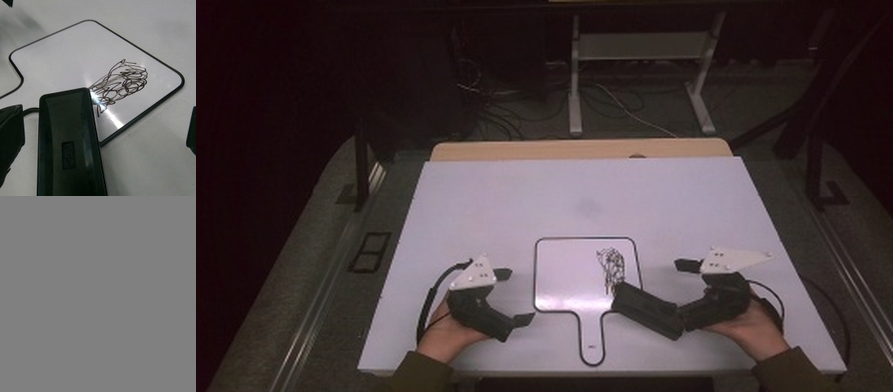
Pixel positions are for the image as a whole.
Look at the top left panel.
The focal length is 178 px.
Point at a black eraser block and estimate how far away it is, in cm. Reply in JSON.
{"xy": [70, 143], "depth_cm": 14.2}
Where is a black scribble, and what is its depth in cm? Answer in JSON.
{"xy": [122, 82], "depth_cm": 21.7}
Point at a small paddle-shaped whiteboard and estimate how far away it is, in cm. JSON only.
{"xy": [78, 61], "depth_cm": 25.0}
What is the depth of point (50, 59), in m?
0.260
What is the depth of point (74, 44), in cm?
27.6
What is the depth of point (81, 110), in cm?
15.8
